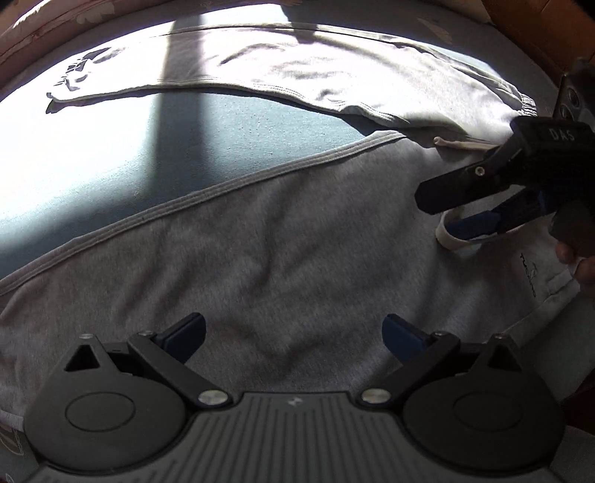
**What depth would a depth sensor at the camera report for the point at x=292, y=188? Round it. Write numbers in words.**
twenty-four centimetres

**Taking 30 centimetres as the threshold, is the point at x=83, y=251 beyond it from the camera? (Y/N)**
N

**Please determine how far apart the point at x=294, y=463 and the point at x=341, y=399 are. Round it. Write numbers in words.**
two centimetres

